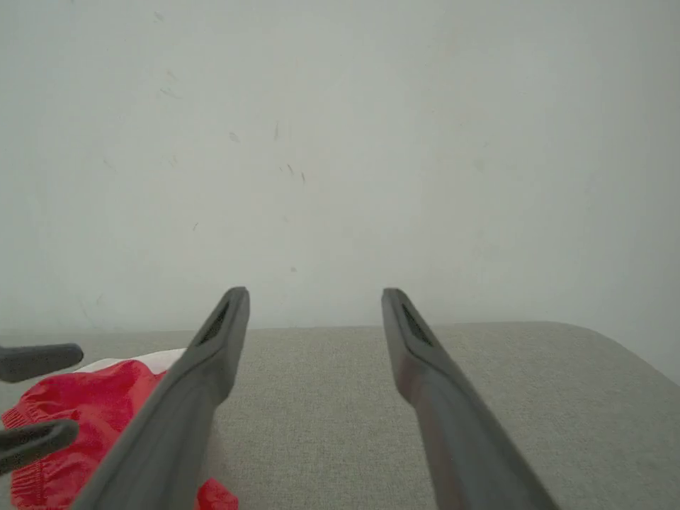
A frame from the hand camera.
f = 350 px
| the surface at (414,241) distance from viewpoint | 57.1 cm |
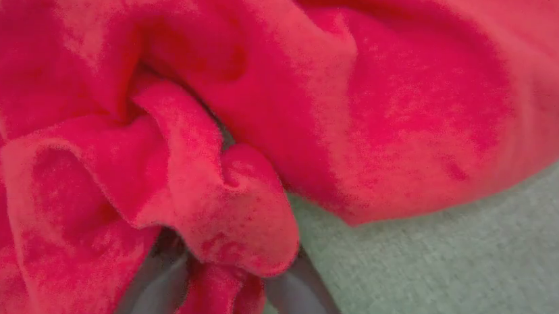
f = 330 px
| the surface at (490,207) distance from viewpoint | 12.1 cm |
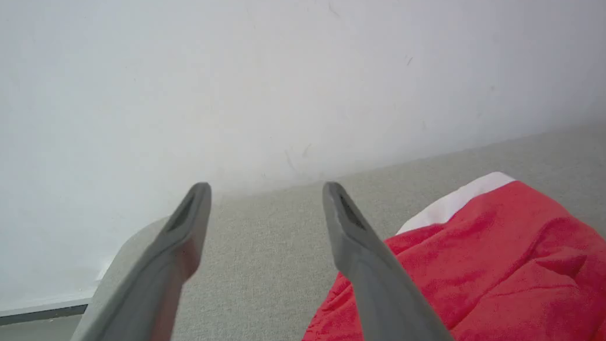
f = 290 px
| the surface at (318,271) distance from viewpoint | 30.7 cm |
